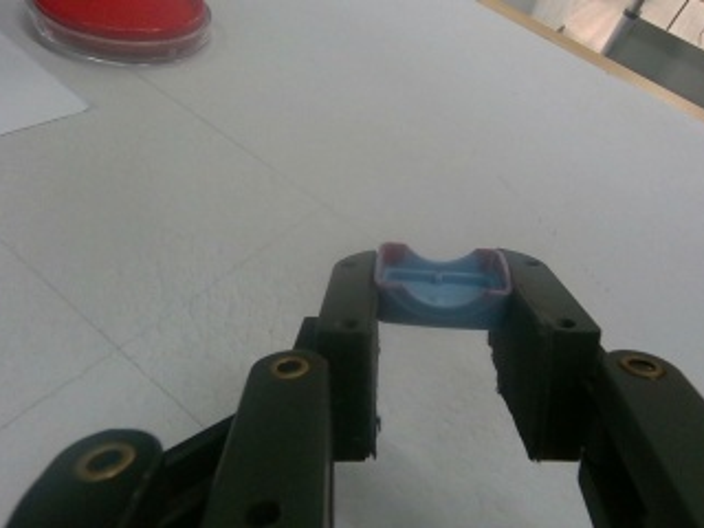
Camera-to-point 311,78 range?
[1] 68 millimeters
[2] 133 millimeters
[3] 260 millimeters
3
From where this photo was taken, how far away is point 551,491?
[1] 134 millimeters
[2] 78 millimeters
1
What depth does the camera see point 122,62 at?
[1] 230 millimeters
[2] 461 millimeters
1
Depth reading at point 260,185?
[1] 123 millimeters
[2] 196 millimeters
2
